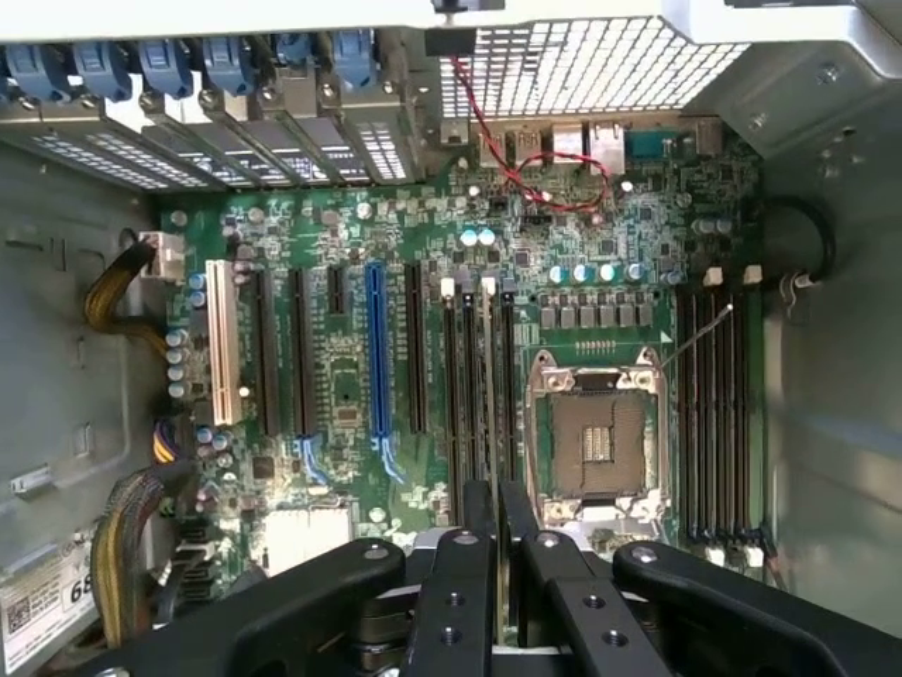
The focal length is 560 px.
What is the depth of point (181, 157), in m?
0.238
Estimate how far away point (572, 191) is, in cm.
29.5
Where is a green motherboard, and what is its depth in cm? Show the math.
Position in the image: (420, 302)
Endpoints: (174, 383), (759, 328)
Span in pixels = sqrt((759 - 174)^2 + (383 - 328)^2) = 588 px
Actual span: about 31.6 cm
Depth = focal length * actual span / span in pixels = 560 * 31.6 / 588 = 30.1 cm
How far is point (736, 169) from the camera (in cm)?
29.5
